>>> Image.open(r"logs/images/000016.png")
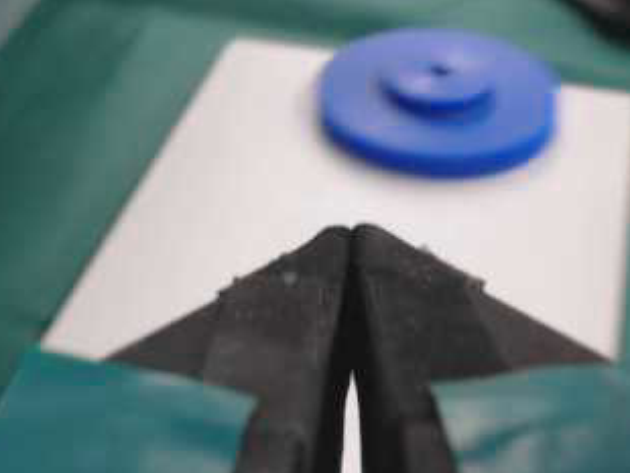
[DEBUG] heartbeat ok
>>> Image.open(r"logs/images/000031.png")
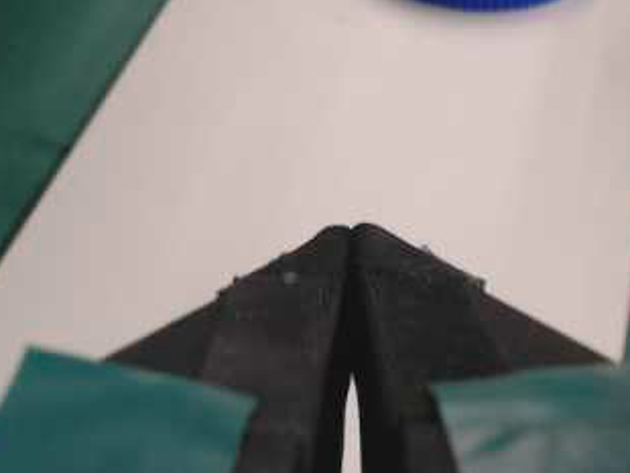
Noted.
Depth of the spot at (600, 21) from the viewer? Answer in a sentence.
From the viewpoint of this photo, the spot at (600, 21) is 559mm away.

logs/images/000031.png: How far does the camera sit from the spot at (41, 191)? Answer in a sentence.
In camera coordinates, the spot at (41, 191) has a depth of 473mm.

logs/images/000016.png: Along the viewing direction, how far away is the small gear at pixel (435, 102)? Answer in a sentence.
The scene depth at the small gear at pixel (435, 102) is 588mm.

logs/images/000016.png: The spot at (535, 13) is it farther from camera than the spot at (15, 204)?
Yes

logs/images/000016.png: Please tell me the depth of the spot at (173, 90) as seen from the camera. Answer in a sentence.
The spot at (173, 90) has a depth from the camera of 648mm.

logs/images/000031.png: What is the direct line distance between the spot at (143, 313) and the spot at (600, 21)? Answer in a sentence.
The spot at (143, 313) and the spot at (600, 21) sit about 253mm from each other.

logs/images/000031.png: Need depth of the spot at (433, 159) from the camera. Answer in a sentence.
The z-distance from the camera to the spot at (433, 159) is 489mm.

